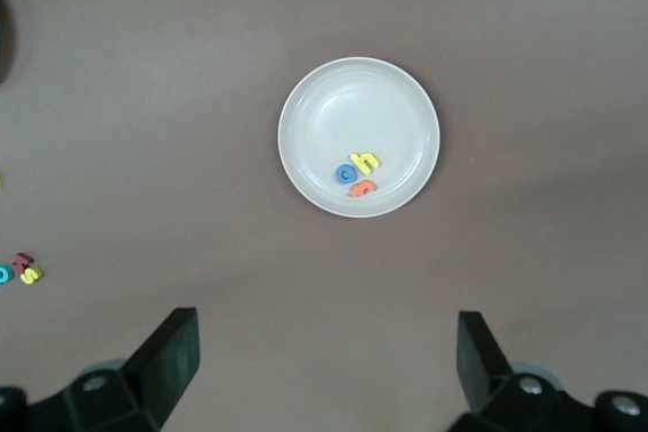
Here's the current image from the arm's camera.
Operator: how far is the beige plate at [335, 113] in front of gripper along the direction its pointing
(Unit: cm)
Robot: 40.3 centimetres from the fingertips.
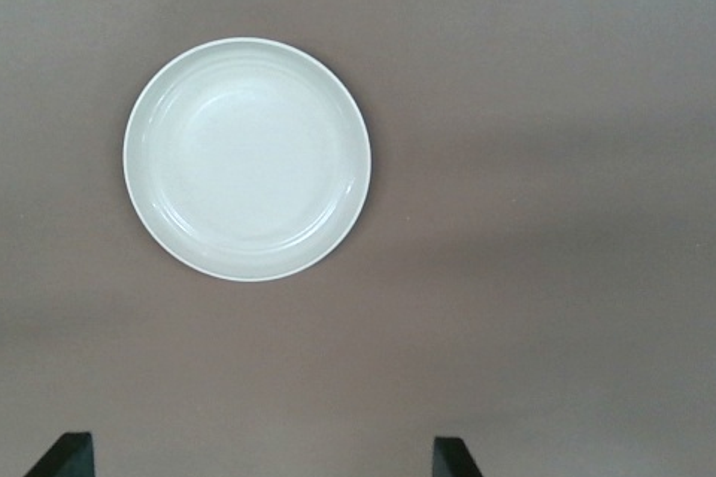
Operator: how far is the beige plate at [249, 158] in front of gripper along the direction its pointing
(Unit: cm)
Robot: 33.1 centimetres from the fingertips.
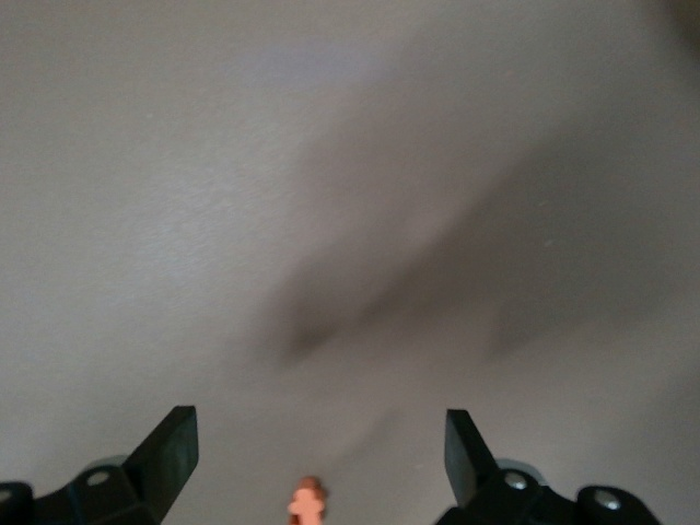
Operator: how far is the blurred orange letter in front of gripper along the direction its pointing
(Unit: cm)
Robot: 3.8 centimetres from the fingertips.
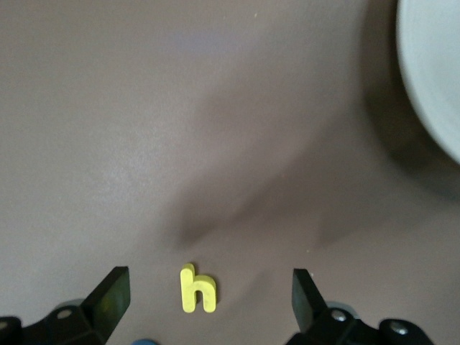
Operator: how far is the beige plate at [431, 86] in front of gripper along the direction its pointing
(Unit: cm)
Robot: 0.6 centimetres from the fingertips.
